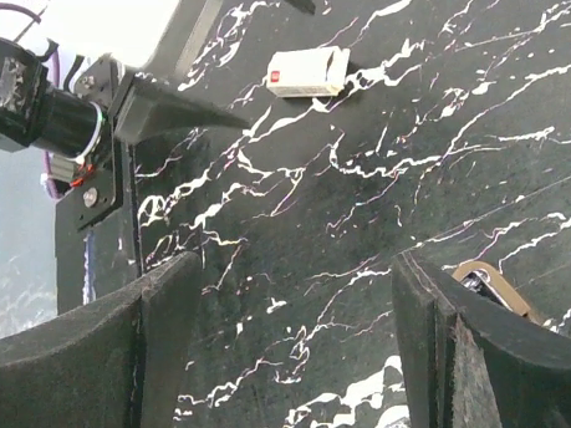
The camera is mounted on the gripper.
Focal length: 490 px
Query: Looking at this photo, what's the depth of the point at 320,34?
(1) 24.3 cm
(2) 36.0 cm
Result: 2
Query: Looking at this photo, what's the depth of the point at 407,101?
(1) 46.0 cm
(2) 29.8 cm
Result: 2
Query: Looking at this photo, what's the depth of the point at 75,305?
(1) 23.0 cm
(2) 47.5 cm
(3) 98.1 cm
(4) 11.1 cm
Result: 2
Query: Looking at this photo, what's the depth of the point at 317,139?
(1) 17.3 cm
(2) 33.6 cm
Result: 2
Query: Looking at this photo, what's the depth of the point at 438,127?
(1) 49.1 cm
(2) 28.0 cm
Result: 2
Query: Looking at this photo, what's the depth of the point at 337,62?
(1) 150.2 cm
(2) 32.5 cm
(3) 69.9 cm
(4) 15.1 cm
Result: 2
